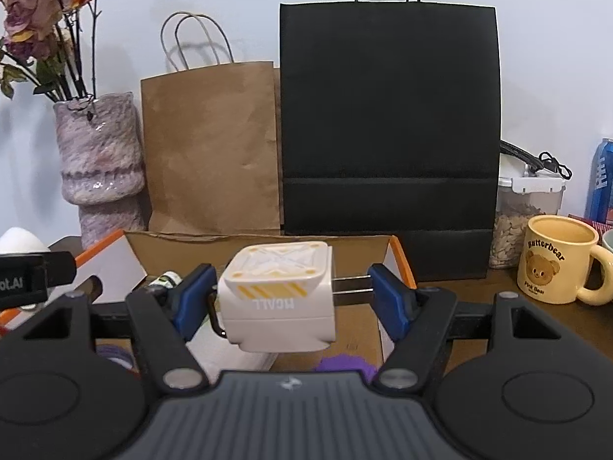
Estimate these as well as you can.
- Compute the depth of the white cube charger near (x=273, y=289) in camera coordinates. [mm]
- 116mm.
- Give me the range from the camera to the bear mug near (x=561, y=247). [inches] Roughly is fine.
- Its depth is about 12in.
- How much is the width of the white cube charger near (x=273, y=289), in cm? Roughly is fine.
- Around 4cm, I'd say.
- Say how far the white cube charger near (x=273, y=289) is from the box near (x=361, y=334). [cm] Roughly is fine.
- 25cm or so.
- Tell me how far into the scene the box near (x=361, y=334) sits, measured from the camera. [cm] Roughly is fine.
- It's about 33cm away.
